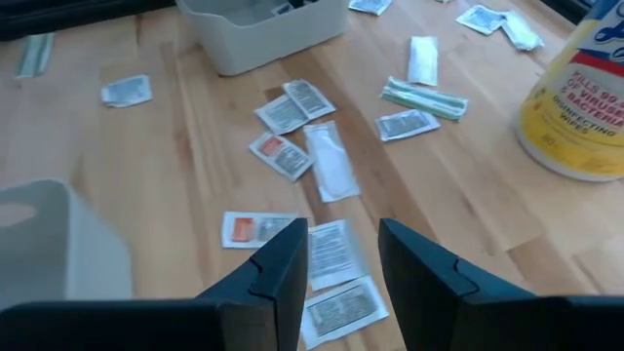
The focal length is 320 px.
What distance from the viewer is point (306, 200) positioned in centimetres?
28.0

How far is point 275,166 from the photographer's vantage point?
299 millimetres

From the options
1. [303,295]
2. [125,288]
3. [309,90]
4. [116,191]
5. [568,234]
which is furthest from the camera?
[309,90]

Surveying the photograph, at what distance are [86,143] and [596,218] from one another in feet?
1.583

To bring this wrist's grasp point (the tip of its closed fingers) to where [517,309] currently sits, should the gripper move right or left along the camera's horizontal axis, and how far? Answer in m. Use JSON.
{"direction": "right", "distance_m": 0.017}

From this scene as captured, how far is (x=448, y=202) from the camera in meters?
0.276

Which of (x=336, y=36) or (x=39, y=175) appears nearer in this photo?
(x=39, y=175)

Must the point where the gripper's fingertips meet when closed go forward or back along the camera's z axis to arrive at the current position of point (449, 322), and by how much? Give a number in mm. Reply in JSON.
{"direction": "back", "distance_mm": 49}

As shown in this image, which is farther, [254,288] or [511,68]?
[511,68]

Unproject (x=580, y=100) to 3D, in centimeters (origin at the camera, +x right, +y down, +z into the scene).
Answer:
(19.8, -5.6, 23.5)

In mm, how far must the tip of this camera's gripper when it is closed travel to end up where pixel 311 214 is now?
165

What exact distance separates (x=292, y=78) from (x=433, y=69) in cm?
16.5

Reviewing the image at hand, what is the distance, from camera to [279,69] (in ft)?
1.227

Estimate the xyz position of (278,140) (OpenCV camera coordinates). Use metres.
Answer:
(-0.039, -0.034, 0.315)

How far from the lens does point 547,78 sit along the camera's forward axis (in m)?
0.268

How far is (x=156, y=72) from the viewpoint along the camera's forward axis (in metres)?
0.377

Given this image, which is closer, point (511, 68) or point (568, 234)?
point (568, 234)

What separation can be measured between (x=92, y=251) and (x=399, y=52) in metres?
0.366

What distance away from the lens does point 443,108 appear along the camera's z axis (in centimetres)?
33.4

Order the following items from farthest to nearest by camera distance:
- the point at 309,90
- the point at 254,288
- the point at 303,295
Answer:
the point at 309,90, the point at 303,295, the point at 254,288

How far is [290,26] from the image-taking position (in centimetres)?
35.6

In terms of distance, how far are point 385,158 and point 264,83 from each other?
0.166 metres

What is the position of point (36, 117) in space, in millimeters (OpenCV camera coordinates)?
(-309, -63, 342)

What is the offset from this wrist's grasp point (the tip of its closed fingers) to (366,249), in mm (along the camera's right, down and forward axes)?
(29, 41, 146)

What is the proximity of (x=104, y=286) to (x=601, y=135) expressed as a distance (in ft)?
1.203

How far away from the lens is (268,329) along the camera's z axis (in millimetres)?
54

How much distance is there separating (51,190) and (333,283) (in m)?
0.204
